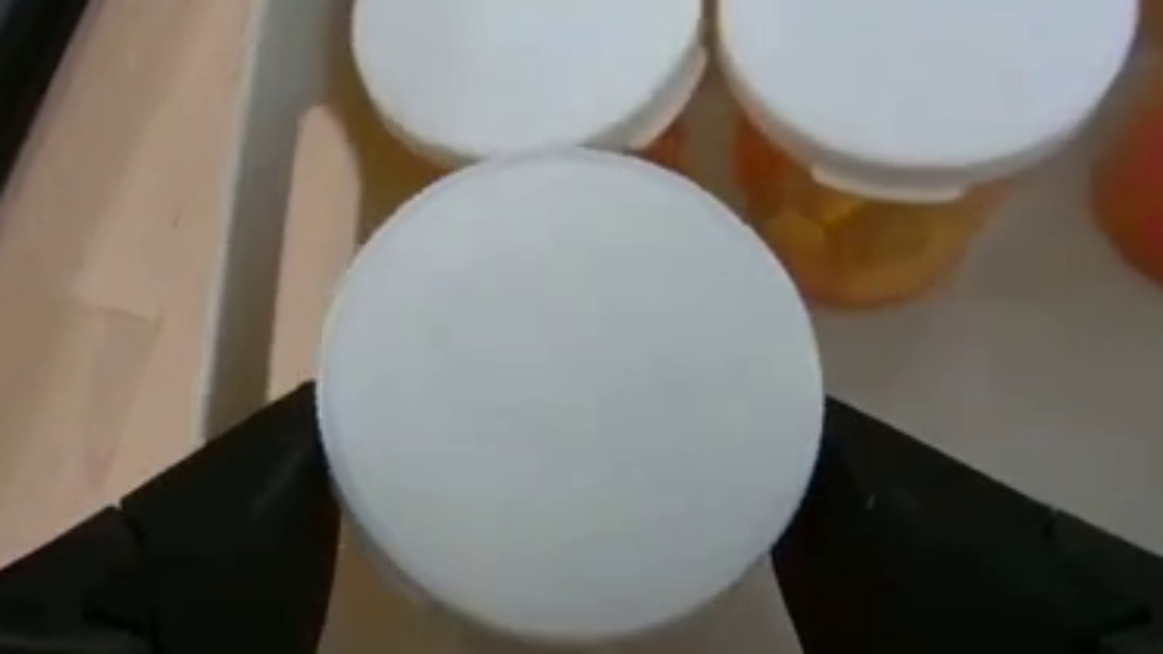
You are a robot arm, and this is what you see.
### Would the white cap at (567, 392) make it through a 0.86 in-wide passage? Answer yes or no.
No

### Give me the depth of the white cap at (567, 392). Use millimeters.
90 mm

